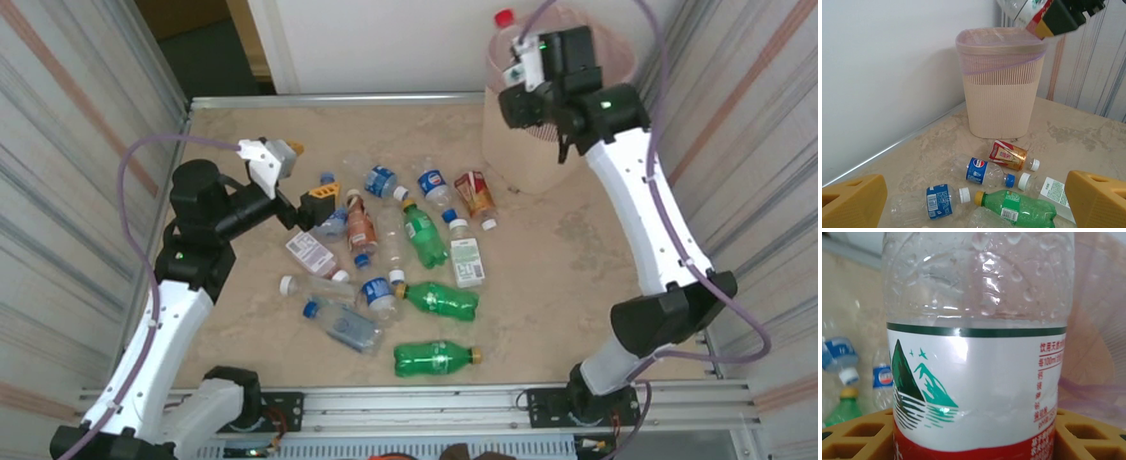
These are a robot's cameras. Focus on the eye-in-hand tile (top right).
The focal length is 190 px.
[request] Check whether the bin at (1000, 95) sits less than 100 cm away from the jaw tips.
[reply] Yes
